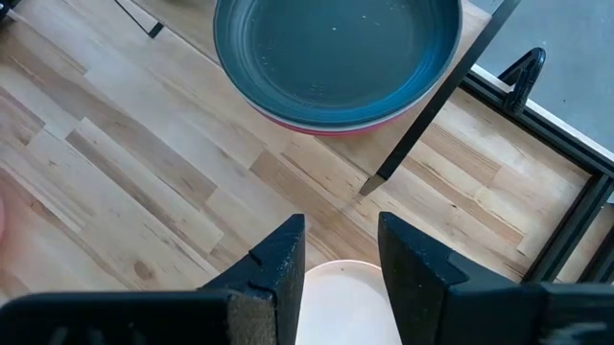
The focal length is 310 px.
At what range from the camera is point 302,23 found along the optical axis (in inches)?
10.65

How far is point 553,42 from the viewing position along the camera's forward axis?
4.351 feet

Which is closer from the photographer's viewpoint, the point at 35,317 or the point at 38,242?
the point at 35,317

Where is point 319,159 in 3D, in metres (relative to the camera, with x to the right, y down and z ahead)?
(0.010, -0.019, 0.437)

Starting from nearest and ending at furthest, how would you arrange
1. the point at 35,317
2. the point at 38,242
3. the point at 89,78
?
1. the point at 35,317
2. the point at 38,242
3. the point at 89,78

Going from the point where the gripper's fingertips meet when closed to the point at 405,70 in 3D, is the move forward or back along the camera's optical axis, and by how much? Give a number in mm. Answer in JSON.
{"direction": "forward", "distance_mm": 131}

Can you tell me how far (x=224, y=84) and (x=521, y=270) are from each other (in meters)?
0.482

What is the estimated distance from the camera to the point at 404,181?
426mm

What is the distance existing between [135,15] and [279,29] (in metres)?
0.350

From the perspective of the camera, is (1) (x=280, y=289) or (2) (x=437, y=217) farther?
(2) (x=437, y=217)

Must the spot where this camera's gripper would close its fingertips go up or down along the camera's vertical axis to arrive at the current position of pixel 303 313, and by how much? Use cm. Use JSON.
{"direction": "down", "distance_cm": 16.6}

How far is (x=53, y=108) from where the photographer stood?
1.531 feet

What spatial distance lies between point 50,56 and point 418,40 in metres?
0.552

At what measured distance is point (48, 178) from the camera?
45.0 centimetres

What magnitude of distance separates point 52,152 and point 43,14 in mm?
229

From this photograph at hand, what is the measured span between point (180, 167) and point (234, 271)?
41.7cm

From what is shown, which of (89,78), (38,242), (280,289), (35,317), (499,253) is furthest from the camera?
(89,78)

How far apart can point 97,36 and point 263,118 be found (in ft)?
0.984

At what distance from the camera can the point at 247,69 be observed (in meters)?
0.258

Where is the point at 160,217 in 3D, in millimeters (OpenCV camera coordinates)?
(-214, 62, 434)

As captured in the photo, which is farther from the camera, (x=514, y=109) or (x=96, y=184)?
(x=96, y=184)

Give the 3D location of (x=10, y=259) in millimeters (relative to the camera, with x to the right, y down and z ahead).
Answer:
(-427, 121, 435)

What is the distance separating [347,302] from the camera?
40.5 cm

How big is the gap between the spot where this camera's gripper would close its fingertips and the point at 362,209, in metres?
0.321

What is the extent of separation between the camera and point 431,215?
418mm

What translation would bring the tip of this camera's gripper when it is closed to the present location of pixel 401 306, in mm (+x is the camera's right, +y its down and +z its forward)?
(13, 17, -25)

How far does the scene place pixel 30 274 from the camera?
0.430 metres
